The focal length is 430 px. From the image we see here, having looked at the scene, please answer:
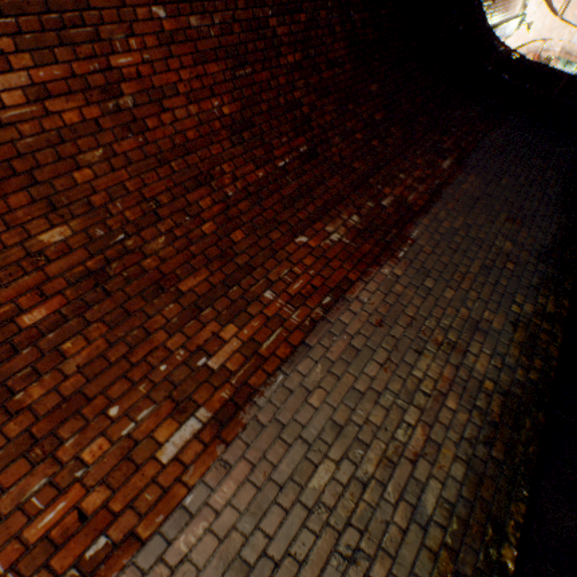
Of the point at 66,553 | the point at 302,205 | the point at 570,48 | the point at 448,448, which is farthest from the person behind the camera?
the point at 570,48

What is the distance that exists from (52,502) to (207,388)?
3.18ft

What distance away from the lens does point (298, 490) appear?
2274mm

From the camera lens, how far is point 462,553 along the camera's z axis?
7.34 feet

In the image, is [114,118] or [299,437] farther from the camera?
[114,118]

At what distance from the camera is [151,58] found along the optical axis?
3.42 meters

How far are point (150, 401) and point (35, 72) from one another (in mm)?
2213

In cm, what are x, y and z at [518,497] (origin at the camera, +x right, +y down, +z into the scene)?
(136, 124, 255)

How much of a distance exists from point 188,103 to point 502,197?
397cm

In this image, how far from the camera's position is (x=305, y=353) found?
9.71ft

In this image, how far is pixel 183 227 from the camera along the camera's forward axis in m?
3.29

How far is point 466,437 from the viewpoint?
2.77 metres

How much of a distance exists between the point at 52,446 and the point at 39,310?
80cm

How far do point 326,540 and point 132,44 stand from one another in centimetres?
361

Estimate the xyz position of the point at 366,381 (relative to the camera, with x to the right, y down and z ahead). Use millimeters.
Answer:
(529, 636, 2911)

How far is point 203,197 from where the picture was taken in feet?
11.6

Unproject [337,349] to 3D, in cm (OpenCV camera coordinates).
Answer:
(34, 44, 305)

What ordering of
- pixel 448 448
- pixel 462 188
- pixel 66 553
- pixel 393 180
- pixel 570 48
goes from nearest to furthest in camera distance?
1. pixel 66 553
2. pixel 448 448
3. pixel 393 180
4. pixel 462 188
5. pixel 570 48

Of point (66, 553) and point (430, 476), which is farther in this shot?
point (430, 476)

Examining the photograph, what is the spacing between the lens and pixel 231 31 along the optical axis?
13.5 ft

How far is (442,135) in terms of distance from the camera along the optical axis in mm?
6425

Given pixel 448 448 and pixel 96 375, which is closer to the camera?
pixel 96 375

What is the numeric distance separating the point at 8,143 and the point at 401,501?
3.14 metres
